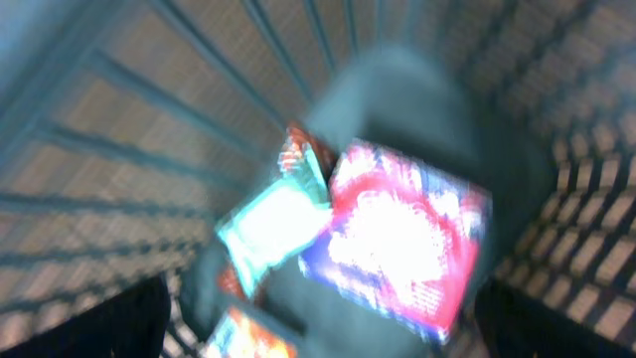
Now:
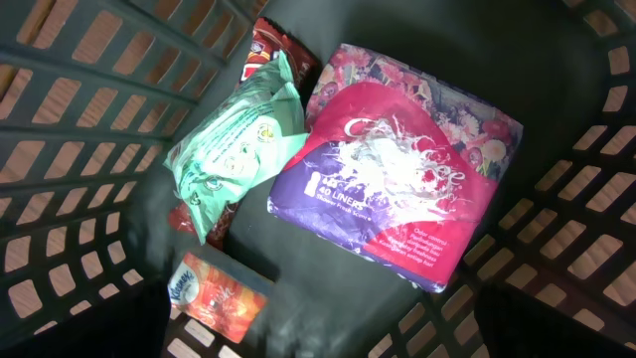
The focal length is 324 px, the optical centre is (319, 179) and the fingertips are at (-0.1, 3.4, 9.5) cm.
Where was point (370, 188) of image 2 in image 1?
[379, 252]
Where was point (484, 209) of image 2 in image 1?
[471, 264]
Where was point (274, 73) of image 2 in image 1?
[306, 167]
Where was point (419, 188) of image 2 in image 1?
[418, 250]
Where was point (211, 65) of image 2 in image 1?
[254, 159]
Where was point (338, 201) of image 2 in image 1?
[355, 262]
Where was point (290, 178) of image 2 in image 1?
[318, 244]
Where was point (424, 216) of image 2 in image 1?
[424, 273]
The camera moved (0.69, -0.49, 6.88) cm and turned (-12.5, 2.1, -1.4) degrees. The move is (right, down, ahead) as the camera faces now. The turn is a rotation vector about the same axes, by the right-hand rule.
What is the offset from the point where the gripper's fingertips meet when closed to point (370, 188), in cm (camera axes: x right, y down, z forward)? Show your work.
Match in image 1: (379, 252)
Lens distortion: small
Without the rotation = (379, 252) rotated by (12.5, -2.1, 1.4) degrees = (365, 181)
Parallax in y = 181 - 188 = -7 px, too small to triangulate
Depth by eye ≈ 20.2 cm
Right of the camera = (x - centre x) · depth / focal length = (370 - 319) · 20.2 / 324 = 3.2 cm
Down from the camera = (y - centre y) · depth / focal length = (188 - 179) · 20.2 / 324 = 0.6 cm
Offset = (right, down, depth) - fingertips = (3.2, 0.6, 20.2) - (-0.1, 3.4, 9.5) = (3.3, -2.8, 10.7) cm
Is that point where the fingertips would close? no
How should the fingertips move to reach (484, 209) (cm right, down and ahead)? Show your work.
Match in image 1: (471, 264)
Lens distortion: small
Without the rotation = (471, 264) rotated by (12.5, -2.1, 1.4) degrees = (451, 194)
Parallax in x = 451 - 484 = -33 px
Pixels from centre = 451 - 319 = 132 px
Depth = (focal length · move right - pixels from centre · move ahead) / parallax = (324 · 0.69 - 132 · 6.88) / (-33) = (223.56 - 908.16) / (-33) = -684.6 / (-33) = 20.7 cm
Right of the camera = (x - centre x) · depth / focal length = (484 - 319) · 20.7 / 324 = 10.5 cm
Down from the camera = (y - centre y) · depth / focal length = (209 - 179) · 20.7 / 324 = 1.9 cm
Offset = (right, down, depth) - fingertips = (10.5, 1.9, 20.7) - (-0.1, 3.4, 9.5) = (10.6, -1.5, 11.2) cm
Is that point where the fingertips would close? no
